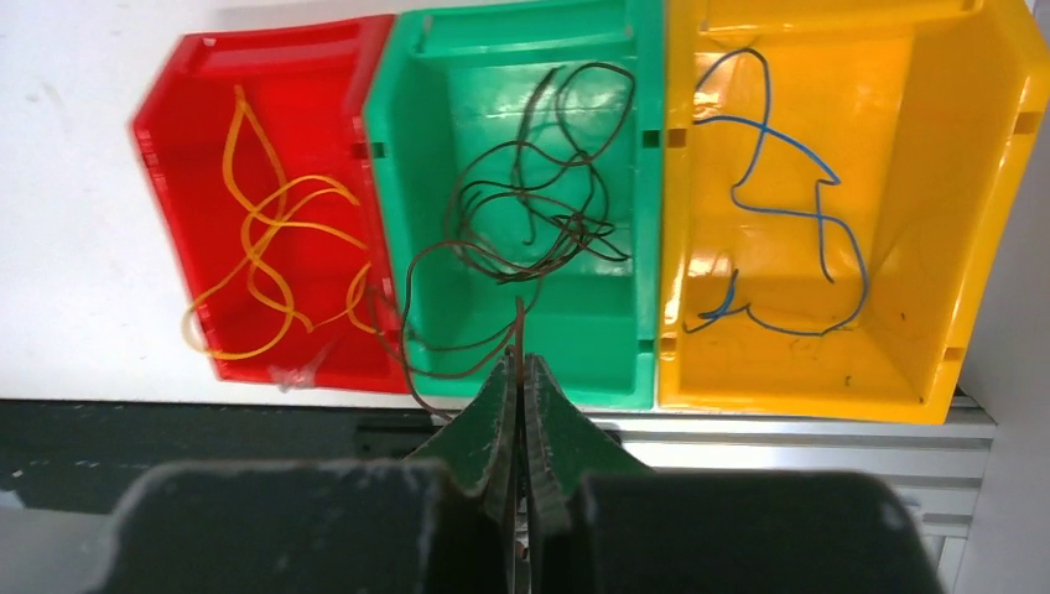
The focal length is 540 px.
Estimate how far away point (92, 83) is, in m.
0.327
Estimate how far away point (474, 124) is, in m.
0.286
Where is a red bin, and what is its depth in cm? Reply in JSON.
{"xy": [202, 154], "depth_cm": 27.4}
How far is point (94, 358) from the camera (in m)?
0.428
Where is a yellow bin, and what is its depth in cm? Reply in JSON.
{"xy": [909, 87], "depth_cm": 23.7}
